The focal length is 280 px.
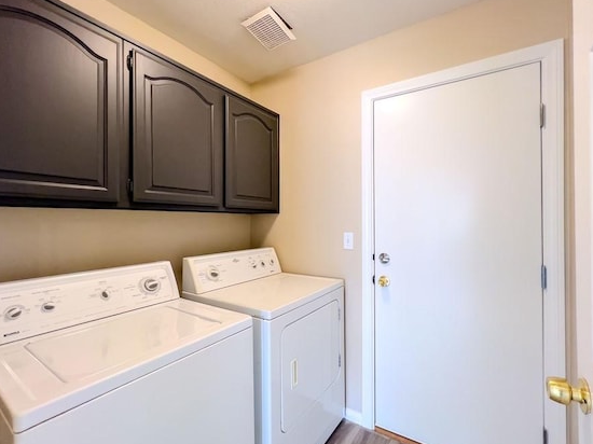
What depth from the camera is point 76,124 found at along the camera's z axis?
1111mm

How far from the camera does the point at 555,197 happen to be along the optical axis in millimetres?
1248

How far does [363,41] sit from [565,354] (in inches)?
81.4

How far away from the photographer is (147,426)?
0.86 meters

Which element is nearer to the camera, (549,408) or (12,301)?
(12,301)

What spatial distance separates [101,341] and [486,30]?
2297mm

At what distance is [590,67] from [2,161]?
1.64m

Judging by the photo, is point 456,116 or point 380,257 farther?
point 380,257

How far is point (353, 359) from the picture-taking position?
1.87 m

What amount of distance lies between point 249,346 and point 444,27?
1992 mm

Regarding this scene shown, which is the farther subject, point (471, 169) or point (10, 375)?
point (471, 169)

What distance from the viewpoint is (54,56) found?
1.06 m

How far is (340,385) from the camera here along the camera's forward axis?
1825 mm

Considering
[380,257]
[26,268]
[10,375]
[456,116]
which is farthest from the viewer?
[380,257]

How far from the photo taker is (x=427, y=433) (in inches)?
63.6

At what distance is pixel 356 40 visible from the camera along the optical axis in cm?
179

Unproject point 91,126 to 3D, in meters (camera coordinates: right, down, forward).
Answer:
(-0.83, -0.39, 1.15)

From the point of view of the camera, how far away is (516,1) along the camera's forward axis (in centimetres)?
134

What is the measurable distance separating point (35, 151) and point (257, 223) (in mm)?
1519

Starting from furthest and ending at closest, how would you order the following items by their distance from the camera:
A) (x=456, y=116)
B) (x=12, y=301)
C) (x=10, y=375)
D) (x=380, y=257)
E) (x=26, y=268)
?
(x=380, y=257) → (x=456, y=116) → (x=26, y=268) → (x=12, y=301) → (x=10, y=375)

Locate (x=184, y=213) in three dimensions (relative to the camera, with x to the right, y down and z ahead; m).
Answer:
(-0.76, -0.06, 1.93)

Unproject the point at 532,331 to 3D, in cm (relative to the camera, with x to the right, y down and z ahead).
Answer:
(117, 54, 132)

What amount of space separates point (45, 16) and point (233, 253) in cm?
139
